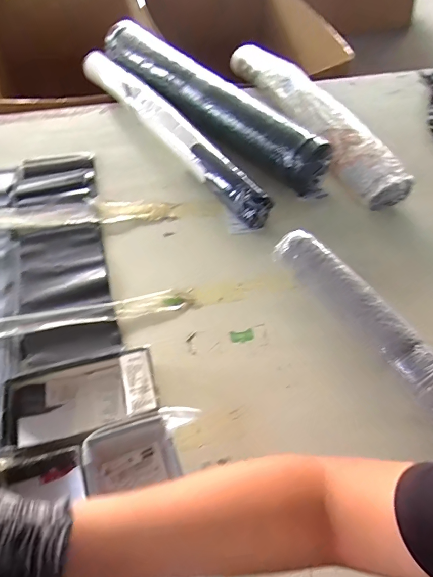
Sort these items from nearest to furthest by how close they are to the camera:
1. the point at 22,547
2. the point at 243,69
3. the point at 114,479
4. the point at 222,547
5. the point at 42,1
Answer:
the point at 22,547, the point at 222,547, the point at 114,479, the point at 243,69, the point at 42,1

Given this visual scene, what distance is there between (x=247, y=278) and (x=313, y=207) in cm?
30.4

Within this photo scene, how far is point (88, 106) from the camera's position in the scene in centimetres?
108.5

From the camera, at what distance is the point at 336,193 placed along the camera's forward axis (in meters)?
0.966

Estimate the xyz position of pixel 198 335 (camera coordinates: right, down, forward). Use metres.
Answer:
(-0.032, 0.084, 0.690)

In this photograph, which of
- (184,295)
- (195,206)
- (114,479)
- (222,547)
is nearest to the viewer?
(222,547)

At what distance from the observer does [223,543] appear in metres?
0.316

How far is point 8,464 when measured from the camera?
54.0 centimetres

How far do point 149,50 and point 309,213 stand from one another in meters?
0.614

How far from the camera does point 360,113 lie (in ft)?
4.894

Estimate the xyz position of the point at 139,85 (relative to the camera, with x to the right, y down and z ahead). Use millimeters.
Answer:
(-205, -539, 1026)

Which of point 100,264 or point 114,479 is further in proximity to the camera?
point 100,264

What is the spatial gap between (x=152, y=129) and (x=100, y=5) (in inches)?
36.10

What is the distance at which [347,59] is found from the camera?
1505 millimetres

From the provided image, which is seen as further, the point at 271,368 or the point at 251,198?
the point at 251,198

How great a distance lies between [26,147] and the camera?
94.7cm

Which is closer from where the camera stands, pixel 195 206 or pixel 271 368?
pixel 271 368

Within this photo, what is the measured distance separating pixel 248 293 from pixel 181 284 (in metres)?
0.132

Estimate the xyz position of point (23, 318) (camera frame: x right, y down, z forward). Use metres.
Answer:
(-0.333, 0.051, 0.668)

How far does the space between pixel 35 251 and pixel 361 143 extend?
0.795 m

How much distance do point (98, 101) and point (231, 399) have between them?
2.984ft

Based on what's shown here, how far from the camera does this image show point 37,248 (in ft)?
2.545

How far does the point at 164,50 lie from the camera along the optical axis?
106.3 centimetres
